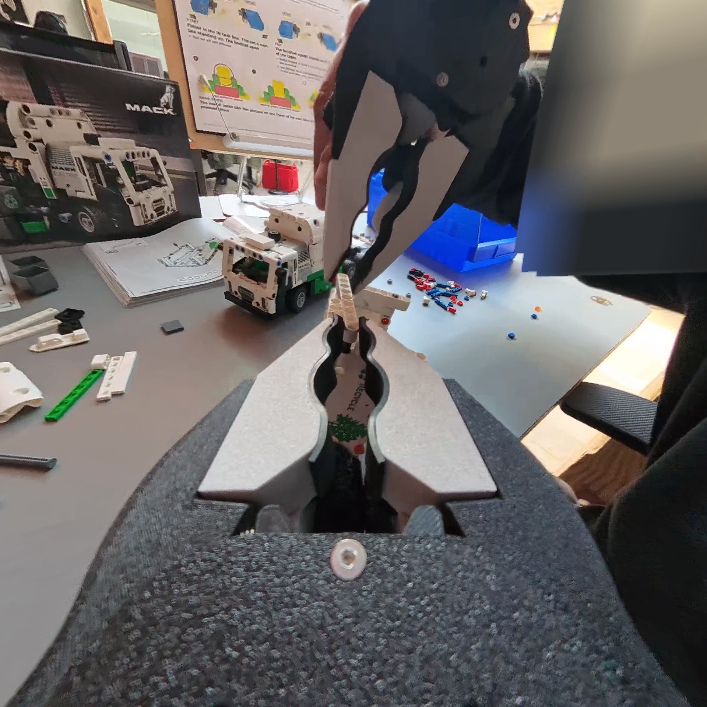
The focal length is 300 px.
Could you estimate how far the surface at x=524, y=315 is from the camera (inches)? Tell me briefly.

Looking through the camera, the surface at x=524, y=315 is about 16.5 inches away.

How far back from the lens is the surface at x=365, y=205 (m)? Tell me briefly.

The surface at x=365, y=205 has a depth from the camera of 0.164 meters.

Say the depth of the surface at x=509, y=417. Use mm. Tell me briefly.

Measured from the camera, the surface at x=509, y=417 is 264 millimeters away.

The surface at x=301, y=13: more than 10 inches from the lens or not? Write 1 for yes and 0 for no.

1

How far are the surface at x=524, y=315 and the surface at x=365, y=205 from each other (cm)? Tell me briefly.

Between the surface at x=524, y=315 and the surface at x=365, y=205, the distance is 35.0 centimeters.

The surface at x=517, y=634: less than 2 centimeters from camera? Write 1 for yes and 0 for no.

0

